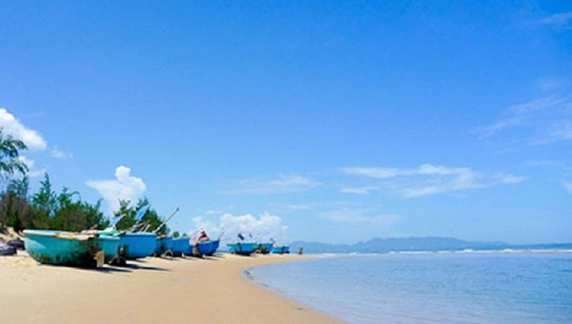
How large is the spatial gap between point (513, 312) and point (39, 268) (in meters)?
13.1

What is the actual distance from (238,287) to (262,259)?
121ft

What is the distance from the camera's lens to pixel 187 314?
920 cm

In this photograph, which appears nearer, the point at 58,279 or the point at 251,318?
the point at 251,318

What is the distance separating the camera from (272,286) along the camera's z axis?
19344 mm

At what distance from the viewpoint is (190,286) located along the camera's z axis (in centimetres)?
1588

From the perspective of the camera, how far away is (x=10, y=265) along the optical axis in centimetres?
1518

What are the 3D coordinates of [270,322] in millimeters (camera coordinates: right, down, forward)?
(-278, 2863, 9258)

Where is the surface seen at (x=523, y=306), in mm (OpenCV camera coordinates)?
(6679, 4036, 14492)

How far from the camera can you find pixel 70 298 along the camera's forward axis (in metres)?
9.80

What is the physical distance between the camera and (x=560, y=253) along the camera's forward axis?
78.1 meters

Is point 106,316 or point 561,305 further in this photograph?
point 561,305

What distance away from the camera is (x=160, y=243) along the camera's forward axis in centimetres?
3644

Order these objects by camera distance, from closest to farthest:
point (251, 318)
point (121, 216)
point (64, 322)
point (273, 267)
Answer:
point (64, 322), point (251, 318), point (121, 216), point (273, 267)

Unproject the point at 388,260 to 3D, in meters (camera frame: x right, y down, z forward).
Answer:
(11.49, 11.09, 58.12)

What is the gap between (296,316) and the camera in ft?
34.3

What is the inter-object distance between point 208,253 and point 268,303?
38.7 m

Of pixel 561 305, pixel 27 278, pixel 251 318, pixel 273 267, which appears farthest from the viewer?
pixel 273 267

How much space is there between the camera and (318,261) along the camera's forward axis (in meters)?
54.2

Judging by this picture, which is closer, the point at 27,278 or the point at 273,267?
the point at 27,278

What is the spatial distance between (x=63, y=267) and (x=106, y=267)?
2.75 m

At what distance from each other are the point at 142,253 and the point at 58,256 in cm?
811

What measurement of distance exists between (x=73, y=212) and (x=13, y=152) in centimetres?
594
